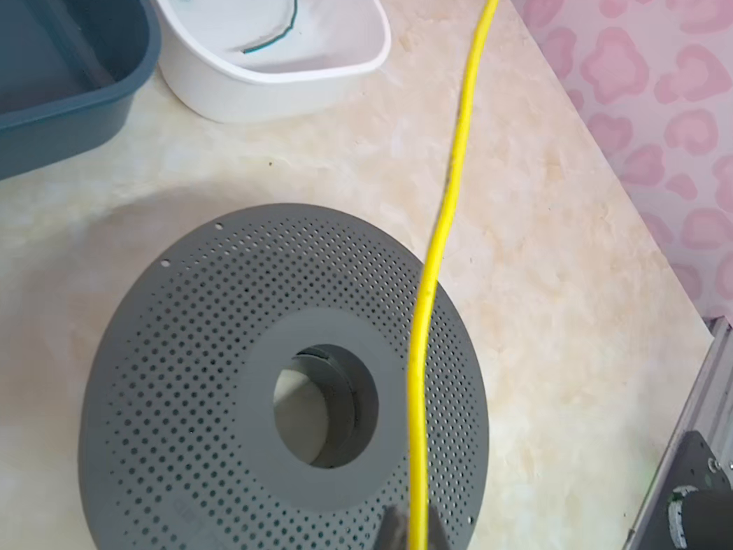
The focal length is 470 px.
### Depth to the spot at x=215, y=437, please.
Approx. 20.4cm.

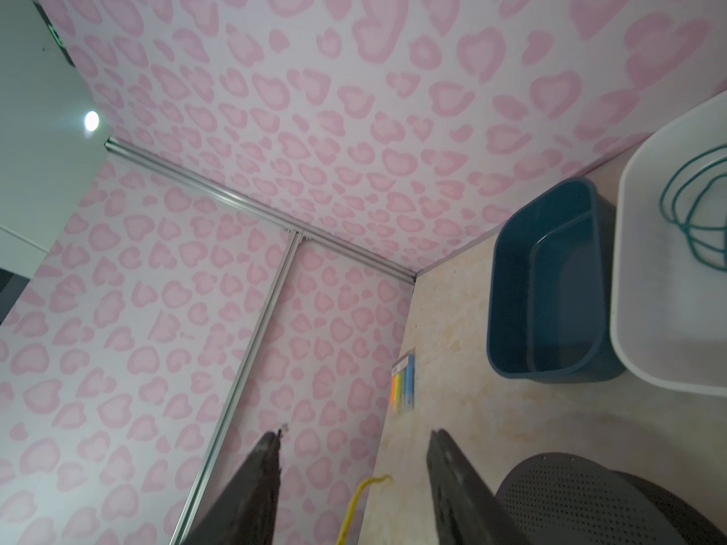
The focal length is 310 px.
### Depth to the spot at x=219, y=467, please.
Approx. 74.2cm.

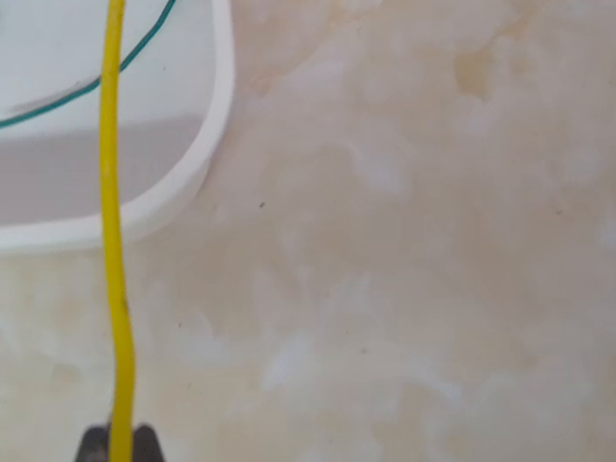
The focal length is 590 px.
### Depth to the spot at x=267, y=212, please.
Approx. 23.1cm.

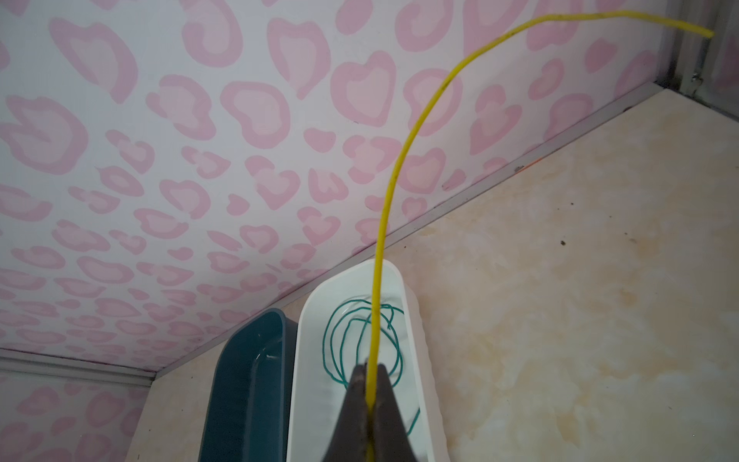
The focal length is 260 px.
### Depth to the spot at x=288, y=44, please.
Approx. 24.6cm.

